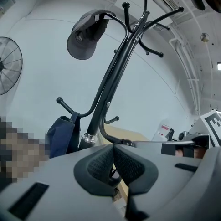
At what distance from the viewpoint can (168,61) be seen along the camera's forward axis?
1317 millimetres

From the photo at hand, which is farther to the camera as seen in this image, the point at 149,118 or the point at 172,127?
the point at 172,127

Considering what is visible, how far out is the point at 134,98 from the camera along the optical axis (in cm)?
123.1

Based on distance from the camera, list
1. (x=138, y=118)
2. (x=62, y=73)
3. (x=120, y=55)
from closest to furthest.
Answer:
(x=120, y=55)
(x=62, y=73)
(x=138, y=118)

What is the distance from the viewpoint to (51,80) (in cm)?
75.6

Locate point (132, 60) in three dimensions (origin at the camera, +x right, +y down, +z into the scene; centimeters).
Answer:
(37.7, -89.8, 105.1)

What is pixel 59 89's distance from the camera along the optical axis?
2.718ft

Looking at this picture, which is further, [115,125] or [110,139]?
[115,125]

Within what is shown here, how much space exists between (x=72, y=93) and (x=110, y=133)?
794mm

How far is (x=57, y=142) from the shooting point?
0.17 m

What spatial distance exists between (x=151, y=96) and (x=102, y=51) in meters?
1.30

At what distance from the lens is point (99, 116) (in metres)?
0.20

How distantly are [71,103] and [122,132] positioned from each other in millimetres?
953

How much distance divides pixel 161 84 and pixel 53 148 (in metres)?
2.00

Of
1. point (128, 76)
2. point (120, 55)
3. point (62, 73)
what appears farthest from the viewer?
point (128, 76)

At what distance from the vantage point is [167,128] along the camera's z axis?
1.50 metres

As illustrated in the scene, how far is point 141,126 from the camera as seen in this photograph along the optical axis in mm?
1455

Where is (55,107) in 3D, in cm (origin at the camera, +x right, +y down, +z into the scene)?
(-80.1, -4.7, 85.8)

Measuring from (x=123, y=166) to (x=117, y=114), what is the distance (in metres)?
1.12

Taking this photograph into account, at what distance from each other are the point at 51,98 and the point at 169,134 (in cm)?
326.9

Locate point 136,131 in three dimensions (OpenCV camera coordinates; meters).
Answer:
(0.576, 0.469, 1.438)

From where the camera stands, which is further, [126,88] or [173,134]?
[173,134]

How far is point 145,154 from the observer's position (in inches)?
2.72
